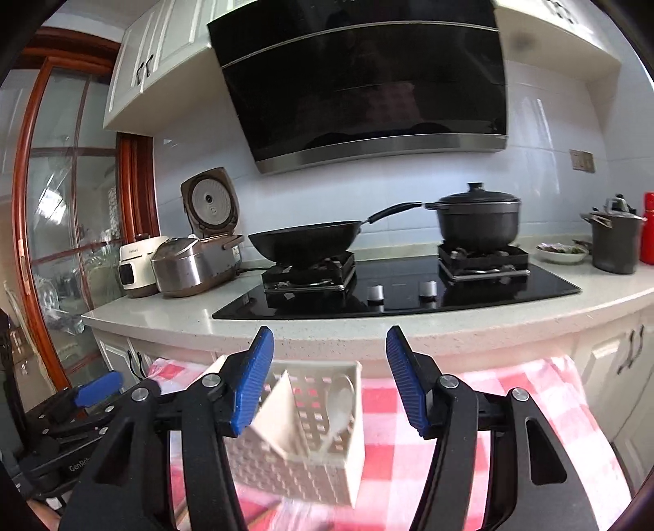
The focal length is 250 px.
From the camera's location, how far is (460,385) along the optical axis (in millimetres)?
70

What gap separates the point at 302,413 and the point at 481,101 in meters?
0.915

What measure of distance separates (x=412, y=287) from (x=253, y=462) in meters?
0.463

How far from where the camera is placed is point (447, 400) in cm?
6.7

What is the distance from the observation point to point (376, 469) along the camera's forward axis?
218 mm

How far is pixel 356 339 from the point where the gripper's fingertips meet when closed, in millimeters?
245

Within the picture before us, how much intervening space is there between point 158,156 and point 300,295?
3.960 feet

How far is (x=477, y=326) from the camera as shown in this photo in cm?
32.3

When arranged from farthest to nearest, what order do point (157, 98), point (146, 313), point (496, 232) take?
point (157, 98) > point (146, 313) > point (496, 232)

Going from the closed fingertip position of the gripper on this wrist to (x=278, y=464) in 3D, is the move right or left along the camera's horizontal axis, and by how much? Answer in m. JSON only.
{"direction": "left", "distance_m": 0.043}

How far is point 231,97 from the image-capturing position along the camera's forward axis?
25.88 inches

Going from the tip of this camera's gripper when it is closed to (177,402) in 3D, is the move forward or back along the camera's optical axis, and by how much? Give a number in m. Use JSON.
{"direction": "back", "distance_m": 0.065}

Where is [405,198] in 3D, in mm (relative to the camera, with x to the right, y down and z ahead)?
(278, -259, 861)

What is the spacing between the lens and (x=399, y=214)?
0.883 metres

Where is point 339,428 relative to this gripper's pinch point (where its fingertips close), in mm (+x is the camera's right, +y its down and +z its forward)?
(9, 111, 73)

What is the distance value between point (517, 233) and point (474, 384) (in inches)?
15.10

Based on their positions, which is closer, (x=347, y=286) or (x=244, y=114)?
(x=347, y=286)

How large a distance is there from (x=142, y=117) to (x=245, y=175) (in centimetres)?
65.9

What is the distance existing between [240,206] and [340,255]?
56.9 cm

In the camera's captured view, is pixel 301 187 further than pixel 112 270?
No

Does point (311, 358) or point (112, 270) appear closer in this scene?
point (311, 358)

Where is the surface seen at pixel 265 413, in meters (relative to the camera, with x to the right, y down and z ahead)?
(-0.051, 0.116, 0.176)

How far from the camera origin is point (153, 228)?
1116 mm

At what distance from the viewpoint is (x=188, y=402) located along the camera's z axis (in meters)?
0.063

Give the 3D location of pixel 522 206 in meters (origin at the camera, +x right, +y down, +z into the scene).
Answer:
(0.759, -0.250, 0.753)

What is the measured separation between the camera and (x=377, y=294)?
461mm

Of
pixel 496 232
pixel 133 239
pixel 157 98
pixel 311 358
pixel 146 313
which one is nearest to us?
pixel 311 358
